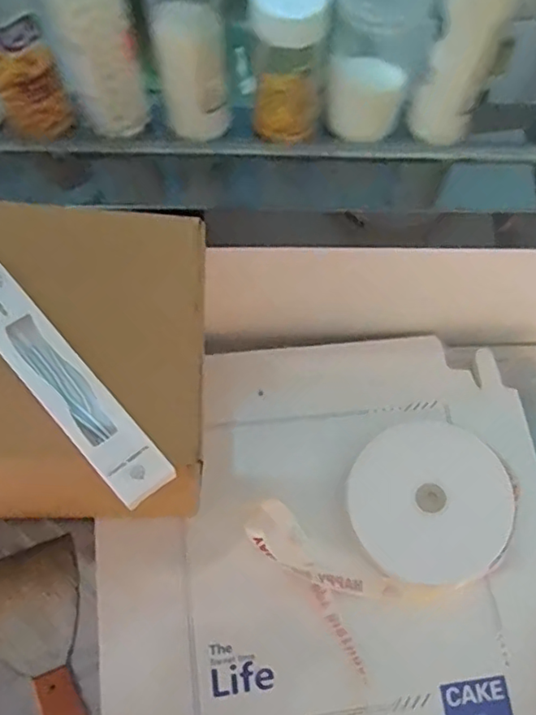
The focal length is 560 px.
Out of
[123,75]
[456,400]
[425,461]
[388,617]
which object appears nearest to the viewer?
[123,75]

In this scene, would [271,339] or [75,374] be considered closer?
[75,374]

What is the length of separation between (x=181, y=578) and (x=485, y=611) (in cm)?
25.4

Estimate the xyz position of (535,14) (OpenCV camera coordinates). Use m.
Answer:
(0.255, -0.317, 0.564)

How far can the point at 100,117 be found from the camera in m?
0.404

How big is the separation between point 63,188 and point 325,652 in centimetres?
41.0

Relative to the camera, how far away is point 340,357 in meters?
0.555

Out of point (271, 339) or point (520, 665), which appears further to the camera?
point (271, 339)

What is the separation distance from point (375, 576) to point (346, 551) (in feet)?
0.106

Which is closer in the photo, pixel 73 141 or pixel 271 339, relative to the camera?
pixel 73 141

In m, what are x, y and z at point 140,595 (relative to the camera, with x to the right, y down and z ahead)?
(-0.104, 0.198, 0.449)

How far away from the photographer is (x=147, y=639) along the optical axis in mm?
437

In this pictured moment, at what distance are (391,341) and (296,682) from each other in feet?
1.061

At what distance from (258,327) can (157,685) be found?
318 millimetres

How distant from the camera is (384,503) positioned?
0.466 m

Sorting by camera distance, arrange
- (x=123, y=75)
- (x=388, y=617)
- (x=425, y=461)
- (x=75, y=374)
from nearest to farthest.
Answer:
(x=75, y=374) < (x=123, y=75) < (x=388, y=617) < (x=425, y=461)

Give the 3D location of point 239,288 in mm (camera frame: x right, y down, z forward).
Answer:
(-21, -55, 495)

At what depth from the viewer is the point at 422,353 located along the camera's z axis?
21.59 inches

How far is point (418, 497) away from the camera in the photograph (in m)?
0.461

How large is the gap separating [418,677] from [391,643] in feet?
0.113

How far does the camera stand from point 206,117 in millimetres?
400

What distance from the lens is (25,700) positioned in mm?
424

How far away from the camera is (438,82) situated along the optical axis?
387mm
